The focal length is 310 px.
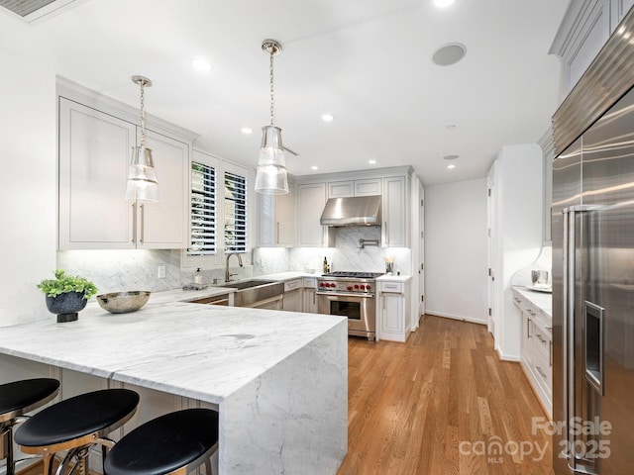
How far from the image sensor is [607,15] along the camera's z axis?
48.4 inches

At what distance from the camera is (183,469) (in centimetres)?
104

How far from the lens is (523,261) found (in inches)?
142

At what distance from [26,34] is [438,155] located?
408 centimetres

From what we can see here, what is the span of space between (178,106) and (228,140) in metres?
0.89

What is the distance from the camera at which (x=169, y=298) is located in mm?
2850

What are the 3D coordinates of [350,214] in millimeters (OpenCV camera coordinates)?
(524, -367, 4832)

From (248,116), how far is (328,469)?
9.13ft

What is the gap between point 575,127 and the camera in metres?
1.43

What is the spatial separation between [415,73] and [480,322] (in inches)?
195

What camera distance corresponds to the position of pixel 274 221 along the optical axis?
16.2ft

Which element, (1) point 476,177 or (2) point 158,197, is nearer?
(2) point 158,197

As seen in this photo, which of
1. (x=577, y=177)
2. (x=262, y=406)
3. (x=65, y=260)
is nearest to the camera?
(x=262, y=406)

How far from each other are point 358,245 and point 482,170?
2365 mm

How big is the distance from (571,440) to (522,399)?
183 cm

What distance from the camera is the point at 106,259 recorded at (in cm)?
273

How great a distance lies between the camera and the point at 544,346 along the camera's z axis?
2637mm

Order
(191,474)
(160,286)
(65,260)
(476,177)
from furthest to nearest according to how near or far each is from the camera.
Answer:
(476,177)
(160,286)
(65,260)
(191,474)

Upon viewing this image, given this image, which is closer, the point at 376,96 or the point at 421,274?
the point at 376,96

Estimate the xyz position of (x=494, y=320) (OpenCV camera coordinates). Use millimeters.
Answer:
(2537, 1180, 4367)

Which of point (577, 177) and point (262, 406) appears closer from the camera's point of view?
point (262, 406)

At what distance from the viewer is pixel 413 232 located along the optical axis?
5098 mm

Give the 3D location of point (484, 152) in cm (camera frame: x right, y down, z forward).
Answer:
(218, -110, 397)
